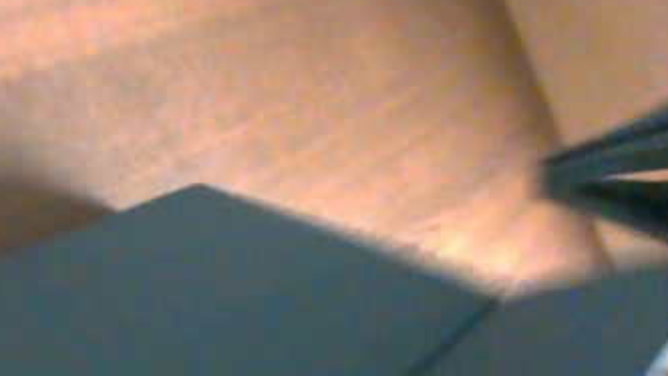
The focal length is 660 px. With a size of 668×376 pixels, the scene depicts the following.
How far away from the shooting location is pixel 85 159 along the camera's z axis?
41.3cm

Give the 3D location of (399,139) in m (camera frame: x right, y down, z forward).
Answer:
(0.063, -0.048, 0.688)

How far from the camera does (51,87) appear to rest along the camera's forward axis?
0.408 m

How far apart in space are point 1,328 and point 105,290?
0.046m

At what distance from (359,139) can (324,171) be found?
6.6 cm

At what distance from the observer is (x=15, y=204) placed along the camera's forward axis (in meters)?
0.370

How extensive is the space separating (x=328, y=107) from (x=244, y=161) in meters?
0.128

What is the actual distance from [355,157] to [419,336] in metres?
0.397

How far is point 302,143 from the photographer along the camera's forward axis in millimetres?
578

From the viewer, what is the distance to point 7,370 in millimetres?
218

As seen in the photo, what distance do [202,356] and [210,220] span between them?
0.122 m

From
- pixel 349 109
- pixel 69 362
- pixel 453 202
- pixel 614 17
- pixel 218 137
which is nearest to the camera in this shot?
pixel 69 362

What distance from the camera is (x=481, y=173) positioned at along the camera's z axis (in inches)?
31.30

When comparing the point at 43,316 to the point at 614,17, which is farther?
the point at 614,17

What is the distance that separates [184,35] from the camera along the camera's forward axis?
0.506 metres

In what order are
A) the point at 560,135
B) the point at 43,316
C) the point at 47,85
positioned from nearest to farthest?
1. the point at 43,316
2. the point at 47,85
3. the point at 560,135

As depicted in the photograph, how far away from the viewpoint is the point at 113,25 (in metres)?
0.458

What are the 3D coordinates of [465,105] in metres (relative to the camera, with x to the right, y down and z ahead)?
(0.149, -0.095, 0.808)

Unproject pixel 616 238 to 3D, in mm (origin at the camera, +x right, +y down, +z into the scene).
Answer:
(390, 73, 997)

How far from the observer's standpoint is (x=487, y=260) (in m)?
0.759

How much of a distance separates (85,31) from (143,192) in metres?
0.119

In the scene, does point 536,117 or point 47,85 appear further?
point 536,117

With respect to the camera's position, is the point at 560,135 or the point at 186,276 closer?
the point at 186,276
